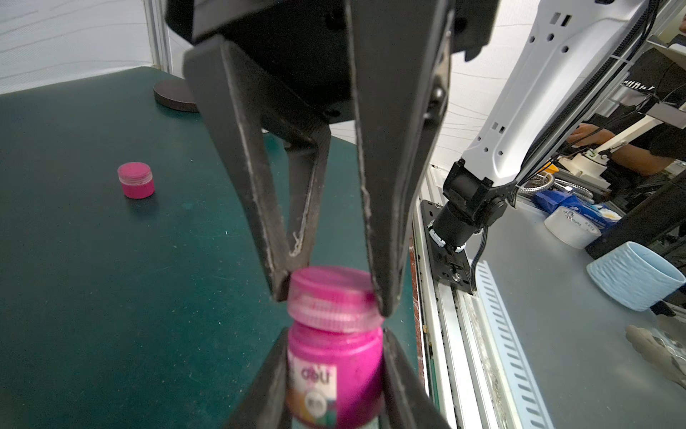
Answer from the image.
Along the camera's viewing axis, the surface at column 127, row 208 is 11.9 inches out.
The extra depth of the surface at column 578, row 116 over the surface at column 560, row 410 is 1.8 inches.
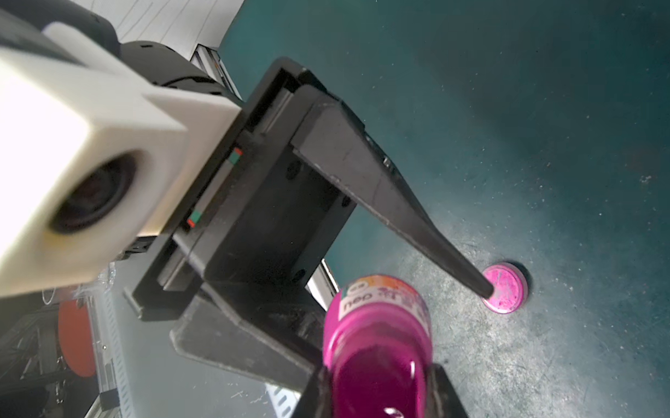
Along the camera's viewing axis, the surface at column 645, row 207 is 8.4 inches out.
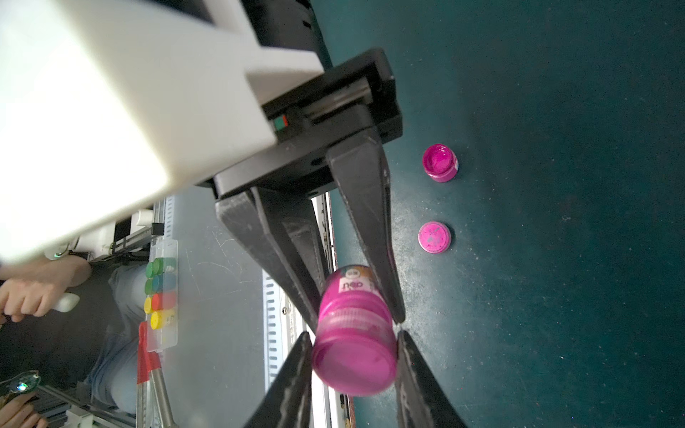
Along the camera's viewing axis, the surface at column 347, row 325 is 3.3 inches out.
